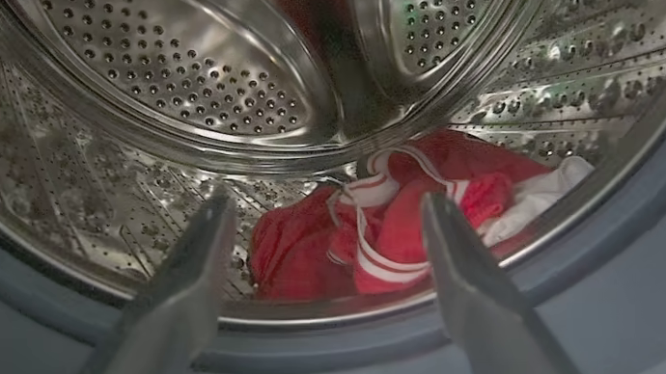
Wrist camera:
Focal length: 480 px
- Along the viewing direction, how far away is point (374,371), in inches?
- 9.5 inches or so.
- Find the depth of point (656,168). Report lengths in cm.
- That's 23.5 centimeters.
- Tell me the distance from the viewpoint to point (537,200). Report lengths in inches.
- It's about 11.7 inches away.
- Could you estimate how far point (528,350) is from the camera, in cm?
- Its depth is about 6.7 centimeters.
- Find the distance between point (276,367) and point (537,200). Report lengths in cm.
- About 18.6 centimeters, straight-line.
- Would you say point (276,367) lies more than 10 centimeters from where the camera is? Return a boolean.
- True
